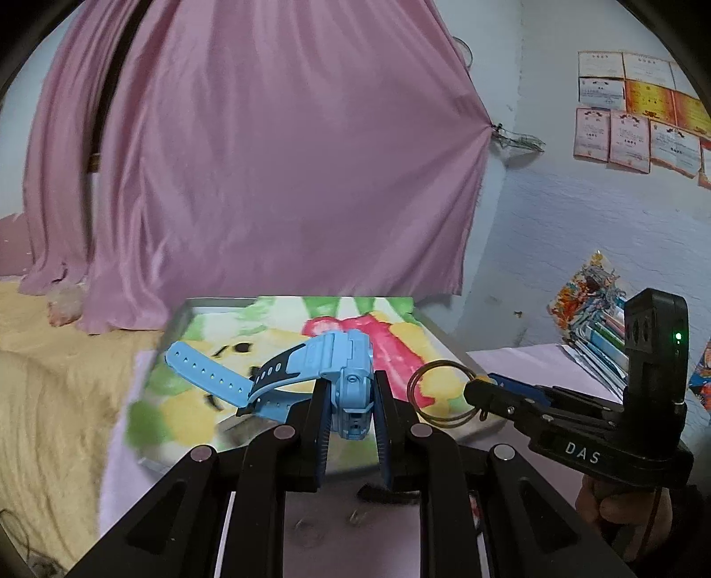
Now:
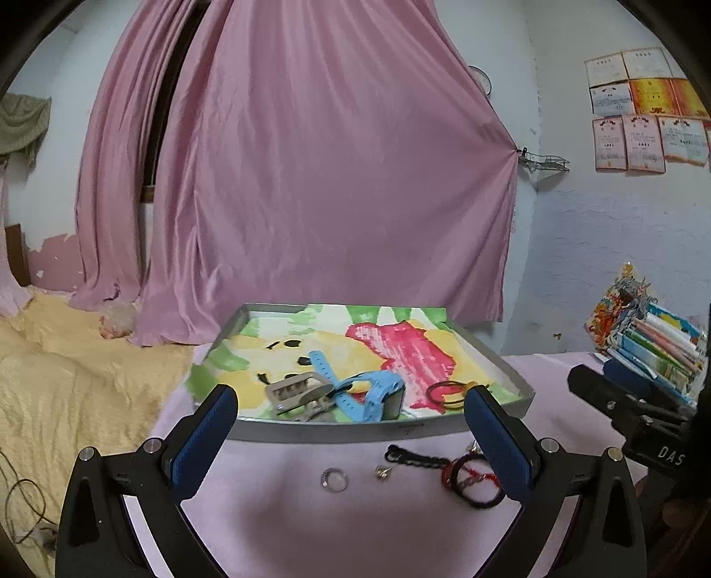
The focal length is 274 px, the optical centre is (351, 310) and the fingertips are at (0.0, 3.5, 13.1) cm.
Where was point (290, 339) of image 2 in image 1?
[239, 342]
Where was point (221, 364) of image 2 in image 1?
[164, 388]
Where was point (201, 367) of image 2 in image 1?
[143, 397]
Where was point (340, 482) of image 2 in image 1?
[315, 536]
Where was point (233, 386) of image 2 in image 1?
[178, 418]
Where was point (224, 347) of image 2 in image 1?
[164, 363]
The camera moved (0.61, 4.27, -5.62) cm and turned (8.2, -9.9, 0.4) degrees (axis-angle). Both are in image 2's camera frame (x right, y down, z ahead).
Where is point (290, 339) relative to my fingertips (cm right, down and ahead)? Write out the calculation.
Same point in image 1: (239, 342)
Lens distortion: small
Without the rotation = (239, 342) rotated by (-8.2, 9.9, -0.4) degrees = (289, 381)
Disparity in y = 381 - 339 = 42 px
Pixels from centre = 381 - 310 = 71 px
Depth = (focal length * move down - pixels from centre * move ahead) / disparity = (274 * 4.27 - 71 * (-5.62)) / 42 = (1169.98 - (-399.02)) / 42 = 1569 / 42 = 37.4 cm
Right of the camera ≈ -8.5 cm
Down from the camera ≈ 4.2 cm
Offset = (right, down, depth) - fingertips = (-8.5, 4.2, 37.4) - (0.0, 3.5, 13.1) = (-8.5, 0.7, 24.3) cm
Between the fingers? no
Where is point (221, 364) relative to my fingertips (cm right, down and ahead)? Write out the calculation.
Same point in image 1: (164, 388)
Lens distortion: too large to triangulate
Estimated depth ≈ 27.1 cm
Right of the camera ≈ -14.1 cm
Down from the camera ≈ 6.0 cm
Offset = (right, down, depth) - fingertips = (-14.1, 6.0, 27.1) - (0.0, 3.5, 13.1) = (-14.1, 2.5, 14.0) cm
Between the fingers? no
